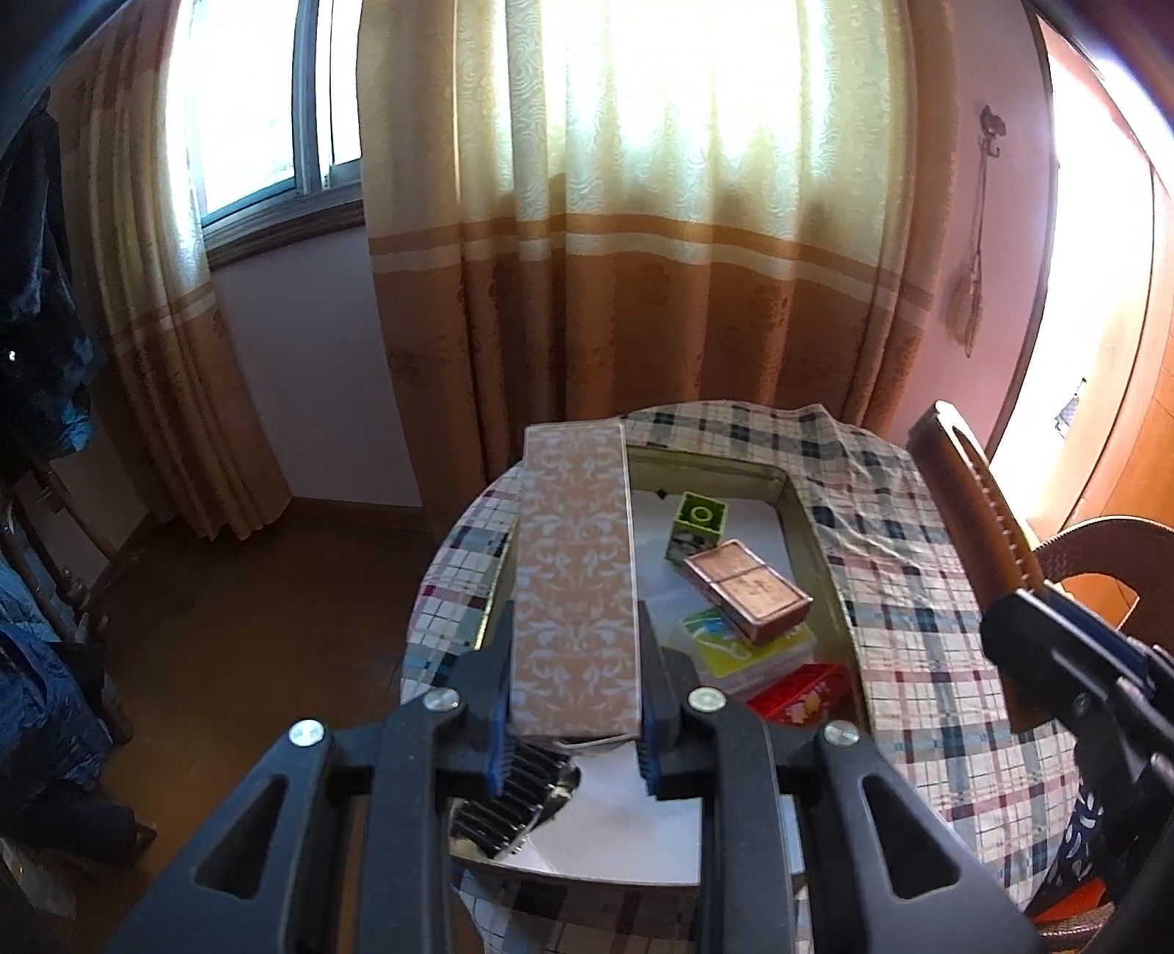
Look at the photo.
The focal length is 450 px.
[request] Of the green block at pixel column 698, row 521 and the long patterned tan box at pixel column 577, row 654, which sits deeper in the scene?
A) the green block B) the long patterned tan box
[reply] A)
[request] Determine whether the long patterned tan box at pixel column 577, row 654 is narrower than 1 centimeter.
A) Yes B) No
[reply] B)
